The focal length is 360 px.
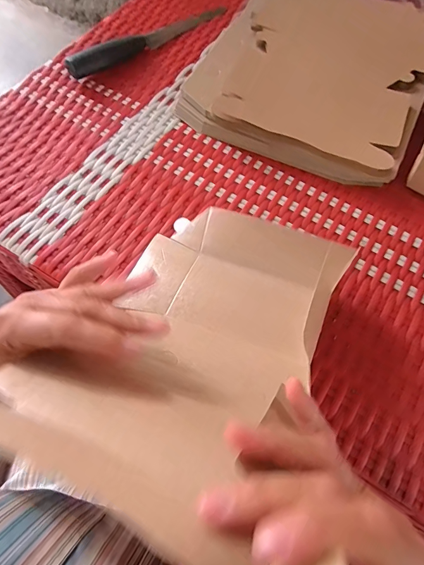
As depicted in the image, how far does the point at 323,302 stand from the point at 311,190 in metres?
0.15

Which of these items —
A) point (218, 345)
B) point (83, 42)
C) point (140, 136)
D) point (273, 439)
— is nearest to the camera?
point (273, 439)

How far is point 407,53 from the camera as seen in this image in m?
0.44

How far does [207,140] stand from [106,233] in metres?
0.16

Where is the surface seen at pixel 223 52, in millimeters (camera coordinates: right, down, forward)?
(13, -281, 448)

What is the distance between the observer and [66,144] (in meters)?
0.39

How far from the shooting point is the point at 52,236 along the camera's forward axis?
33.9cm

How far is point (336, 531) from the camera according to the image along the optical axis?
0.374 ft

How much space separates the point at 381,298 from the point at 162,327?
0.22 metres

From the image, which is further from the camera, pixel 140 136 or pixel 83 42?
pixel 83 42

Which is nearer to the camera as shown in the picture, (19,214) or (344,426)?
(344,426)

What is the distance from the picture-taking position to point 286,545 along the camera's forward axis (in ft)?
0.37

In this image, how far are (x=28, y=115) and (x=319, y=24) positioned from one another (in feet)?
1.24

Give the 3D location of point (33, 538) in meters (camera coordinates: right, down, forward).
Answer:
(-0.111, 0.158, 0.220)

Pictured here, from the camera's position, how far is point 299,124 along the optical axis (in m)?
0.40

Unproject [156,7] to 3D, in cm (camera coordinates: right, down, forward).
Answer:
(-8.0, -39.3, 51.9)

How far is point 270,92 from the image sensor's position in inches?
16.25

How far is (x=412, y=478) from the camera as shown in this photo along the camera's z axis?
0.27m

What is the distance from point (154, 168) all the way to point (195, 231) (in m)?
0.10

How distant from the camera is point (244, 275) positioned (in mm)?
318

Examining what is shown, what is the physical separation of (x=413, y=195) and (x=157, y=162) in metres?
0.28

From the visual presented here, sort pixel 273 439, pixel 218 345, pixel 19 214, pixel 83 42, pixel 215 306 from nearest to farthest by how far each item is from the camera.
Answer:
pixel 273 439 < pixel 218 345 < pixel 215 306 < pixel 19 214 < pixel 83 42
